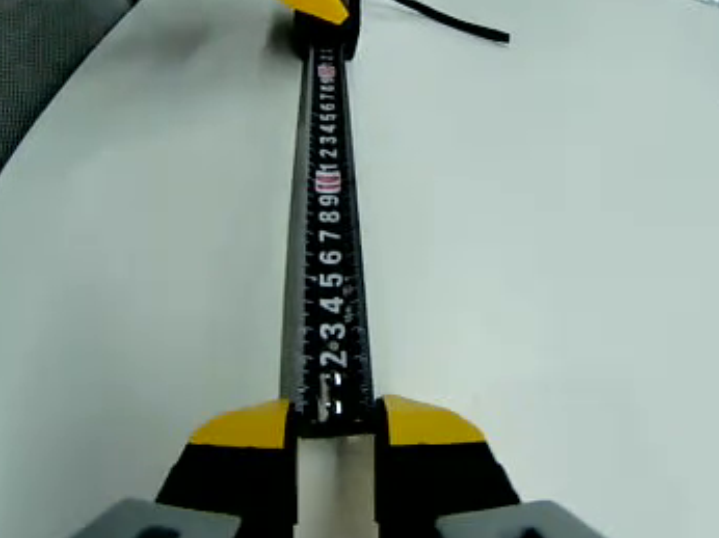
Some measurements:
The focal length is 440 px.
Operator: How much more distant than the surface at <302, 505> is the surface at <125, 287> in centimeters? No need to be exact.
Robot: 4 cm.
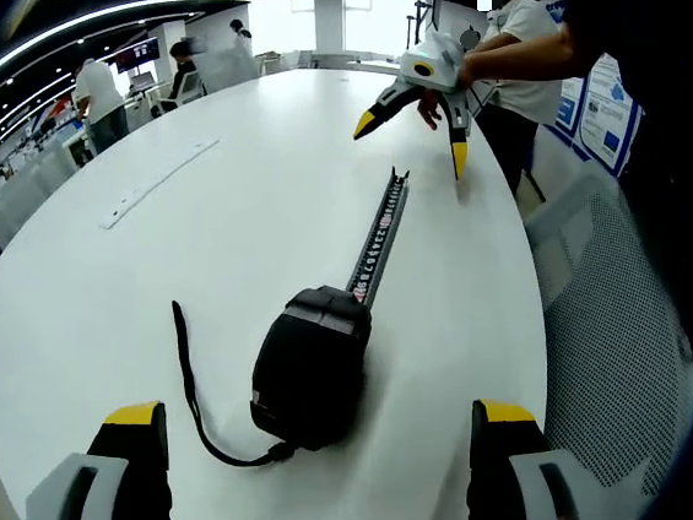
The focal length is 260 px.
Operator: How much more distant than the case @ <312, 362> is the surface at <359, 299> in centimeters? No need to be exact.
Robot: 11 cm.
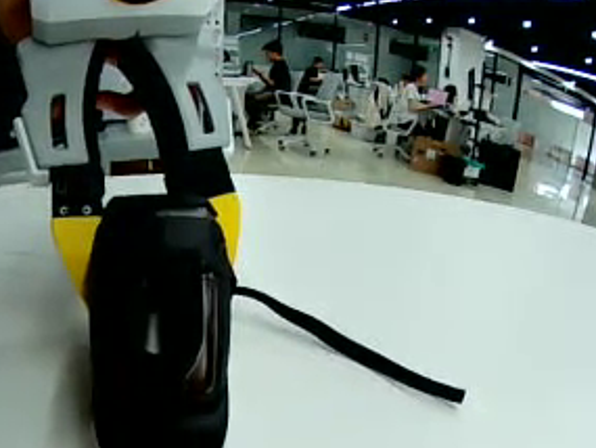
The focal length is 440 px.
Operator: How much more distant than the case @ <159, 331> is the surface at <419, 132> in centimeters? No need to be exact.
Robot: 492 cm.
